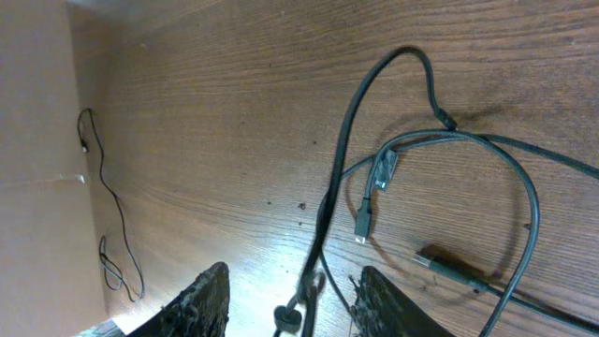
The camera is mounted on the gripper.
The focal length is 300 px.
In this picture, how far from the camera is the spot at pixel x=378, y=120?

Its depth is about 242 mm.

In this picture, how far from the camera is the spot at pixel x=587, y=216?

Its depth is about 169 mm.

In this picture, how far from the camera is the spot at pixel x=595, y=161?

Its depth is about 163 mm.

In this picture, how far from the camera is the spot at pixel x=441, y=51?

Its depth is about 206 mm.

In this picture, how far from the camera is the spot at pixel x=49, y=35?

Its depth is about 692 mm.

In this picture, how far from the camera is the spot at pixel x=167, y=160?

Its depth is about 482 mm.

